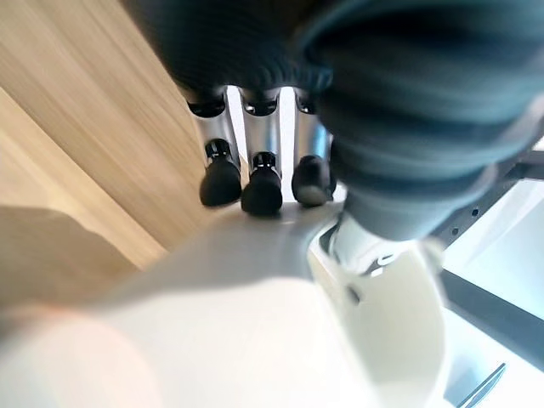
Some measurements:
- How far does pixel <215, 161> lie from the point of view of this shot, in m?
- Close to 0.115 m.
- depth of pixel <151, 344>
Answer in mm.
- 67 mm.
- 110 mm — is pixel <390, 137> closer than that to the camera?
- Yes.
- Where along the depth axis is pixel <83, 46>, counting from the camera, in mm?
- Around 98 mm.
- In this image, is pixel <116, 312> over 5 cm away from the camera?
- Yes.
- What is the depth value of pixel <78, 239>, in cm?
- Roughly 9.9 cm.
